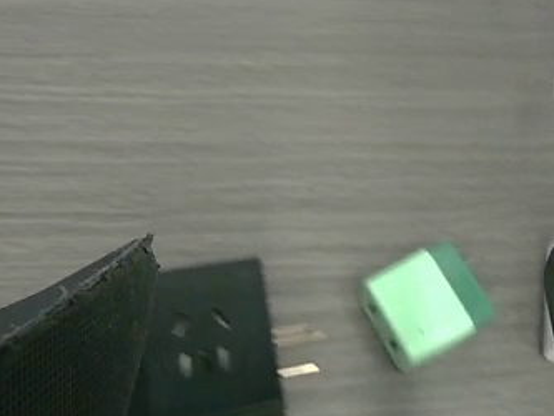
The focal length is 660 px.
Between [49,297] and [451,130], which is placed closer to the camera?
[49,297]

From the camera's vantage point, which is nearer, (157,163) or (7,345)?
(7,345)

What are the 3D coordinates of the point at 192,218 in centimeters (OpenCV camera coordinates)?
(-3.8, 0.5, 31.4)

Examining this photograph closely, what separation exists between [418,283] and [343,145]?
0.09m

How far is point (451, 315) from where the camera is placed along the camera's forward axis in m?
0.27

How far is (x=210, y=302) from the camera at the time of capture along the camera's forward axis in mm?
234

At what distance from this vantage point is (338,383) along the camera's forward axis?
11.06 inches

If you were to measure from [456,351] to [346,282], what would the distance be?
59 millimetres

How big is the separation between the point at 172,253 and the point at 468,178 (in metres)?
0.15

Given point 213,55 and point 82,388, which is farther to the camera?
point 213,55

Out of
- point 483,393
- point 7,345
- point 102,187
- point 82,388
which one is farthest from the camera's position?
point 102,187

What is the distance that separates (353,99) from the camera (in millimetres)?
349

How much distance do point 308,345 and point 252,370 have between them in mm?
69

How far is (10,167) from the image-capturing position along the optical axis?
32.3cm

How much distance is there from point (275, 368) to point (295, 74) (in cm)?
18.2

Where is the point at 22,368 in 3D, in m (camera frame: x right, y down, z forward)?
(-0.035, 0.022, 0.097)

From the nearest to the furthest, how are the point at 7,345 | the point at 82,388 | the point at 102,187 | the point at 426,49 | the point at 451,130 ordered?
the point at 7,345
the point at 82,388
the point at 102,187
the point at 451,130
the point at 426,49

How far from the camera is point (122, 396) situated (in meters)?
0.14

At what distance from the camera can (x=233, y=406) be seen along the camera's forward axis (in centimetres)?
21.8

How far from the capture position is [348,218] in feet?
1.04

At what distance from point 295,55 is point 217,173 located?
0.09m

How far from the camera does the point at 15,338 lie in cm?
9.8

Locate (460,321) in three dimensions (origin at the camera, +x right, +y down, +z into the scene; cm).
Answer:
(7.6, 4.8, 26.7)
